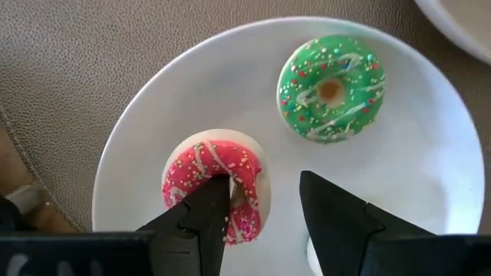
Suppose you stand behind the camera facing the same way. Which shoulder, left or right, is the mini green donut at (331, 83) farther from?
Left.
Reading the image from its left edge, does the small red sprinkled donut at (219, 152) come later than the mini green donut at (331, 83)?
No.
